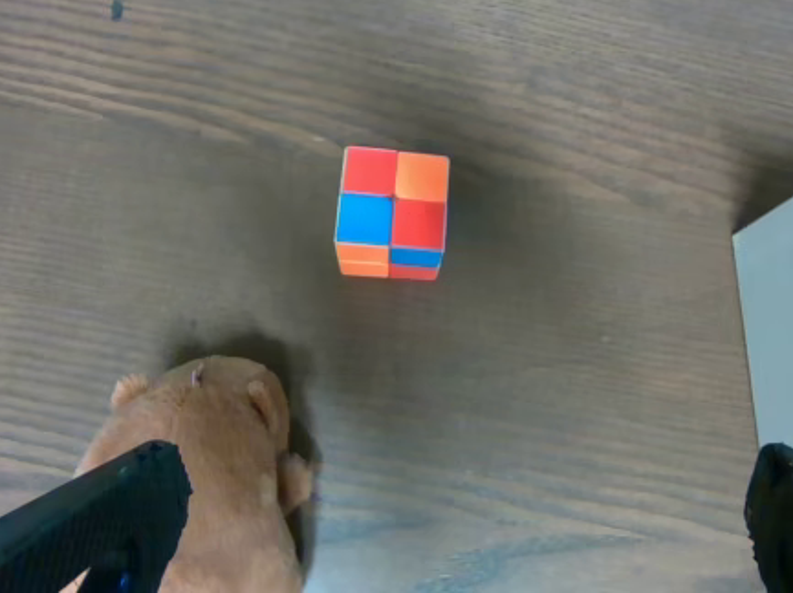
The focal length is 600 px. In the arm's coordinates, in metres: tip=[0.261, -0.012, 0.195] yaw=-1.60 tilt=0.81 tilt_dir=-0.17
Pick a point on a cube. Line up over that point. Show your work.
Cube: pixel (394, 182)
Spot straight below the gripper: (394, 474)
Gap right in the image ≈ -0.008 m
Gap up in the image ≈ 0.128 m
Image right, in the arm's axes = (cos(yaw), sin(yaw)) = (cos(-1.60), sin(-1.60)) = (-0.029, -1.000)
Image up, in the arm's axes = (-sin(yaw), cos(yaw)) = (1.000, -0.029)
Move = gap right × image right + gap up × image up = -0.008 × (-0.029, -1.000) + 0.128 × (1.000, -0.029) = (0.128, 0.004) m
New position = tip + move = (0.261, -0.012) + (0.128, 0.004) = (0.389, -0.008) m
Distance to move = √(0.128² + 0.004²) = 0.128 m
Lined up before the move (within 0.02 m)? 0.128 ≥ 0.02, so no
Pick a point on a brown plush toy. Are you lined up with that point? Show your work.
Brown plush toy: pixel (211, 409)
Spot straight below the gripper: (394, 474)
Gap right in the image ≈ -0.071 m
Gap up in the image ≈ 0.022 m
Image right, in the arm's axes = (cos(yaw), sin(yaw)) = (cos(-1.60), sin(-1.60)) = (-0.029, -1.000)
Image up, in the arm's axes = (-sin(yaw), cos(yaw)) = (1.000, -0.029)
Move = gap right × image right + gap up × image up = -0.071 × (-0.029, -1.000) + 0.022 × (1.000, -0.029) = (0.024, 0.070) m
New position = tip + move = (0.261, -0.012) + (0.024, 0.070) = (0.285, 0.058) m
Distance to move = √(0.024² + 0.070²) = 0.074 m
Lined up (within 0.02 m)? 0.074 ≥ 0.02, so no
